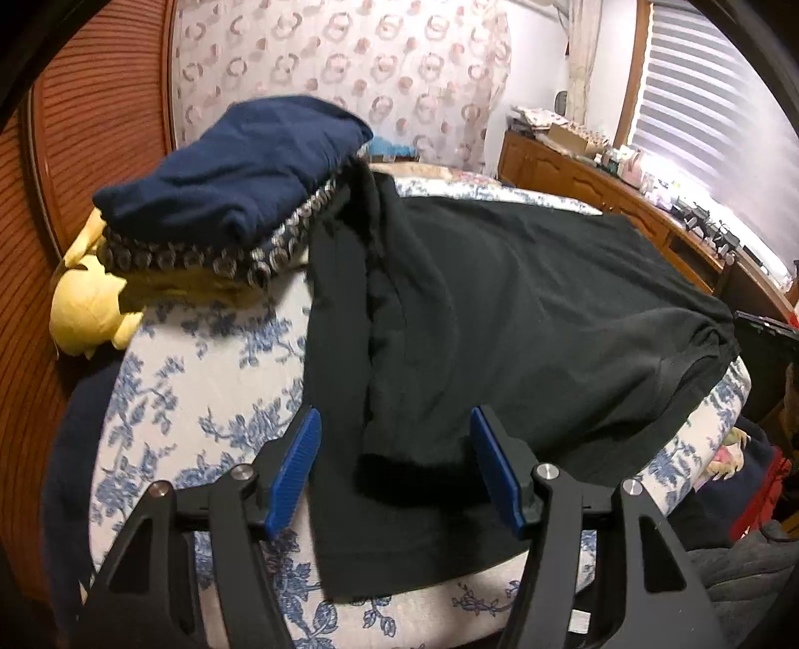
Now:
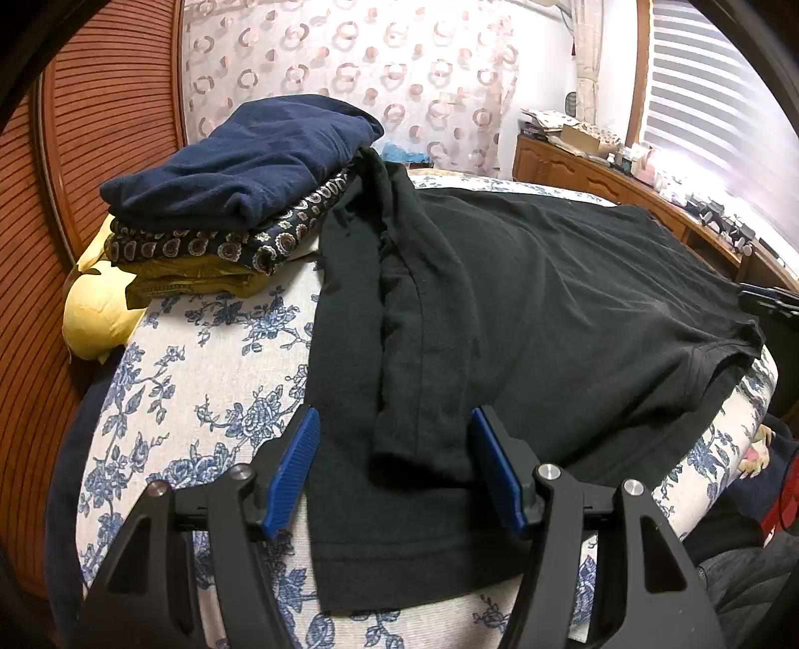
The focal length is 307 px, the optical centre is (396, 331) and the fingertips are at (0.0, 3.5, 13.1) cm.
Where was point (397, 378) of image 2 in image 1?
[383, 392]
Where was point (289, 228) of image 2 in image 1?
[282, 244]
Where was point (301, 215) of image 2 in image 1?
[293, 229]
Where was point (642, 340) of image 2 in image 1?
[611, 353]
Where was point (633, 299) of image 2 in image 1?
[608, 313]
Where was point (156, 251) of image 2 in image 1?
[151, 264]
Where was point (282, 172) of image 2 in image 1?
[275, 187]
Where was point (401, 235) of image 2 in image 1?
[387, 250]
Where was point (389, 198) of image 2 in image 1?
[376, 210]
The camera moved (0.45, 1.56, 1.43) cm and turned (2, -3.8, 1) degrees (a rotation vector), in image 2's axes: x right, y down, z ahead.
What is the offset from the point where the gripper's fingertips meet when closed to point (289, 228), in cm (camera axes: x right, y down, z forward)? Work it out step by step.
Same point in image 1: (282, 244)
Lens distortion: small
With the camera's turn undone = (282, 244) rotated by (-2, 3.8, -1) degrees = (304, 259)
Disparity in y = 259 − 228 = 31 px
Pixels from centre = 259 − 331 = -72 px
Depth = (focal length × move down − pixels from centre × move ahead) ÷ disparity = (307 × 1.56 − (-72) × 1.43) ÷ 31 = (478.92 − (-102.96)) ÷ 31 = 581.88 ÷ 31 = 18.8 cm
Right of the camera ≈ -7.1 cm
Down from the camera ≈ -6.9 cm
Offset = (right, down, depth) − fingertips = (-7.1, -6.9, 18.8) − (0.0, 3.5, 13.1) = (-7.1, -10.4, 5.7) cm
If I closed now, would that point be between the fingertips? no
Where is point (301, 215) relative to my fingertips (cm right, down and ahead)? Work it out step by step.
Same point in image 1: (293, 229)
Lens distortion: too large to triangulate
Estimated depth ≈ 19.2 cm
Right of the camera ≈ -6.4 cm
Down from the camera ≈ -7.9 cm
Offset = (right, down, depth) − fingertips = (-6.4, -7.9, 19.2) − (0.0, 3.5, 13.1) = (-6.4, -11.4, 6.1) cm
If I closed now, would that point be between the fingertips? no
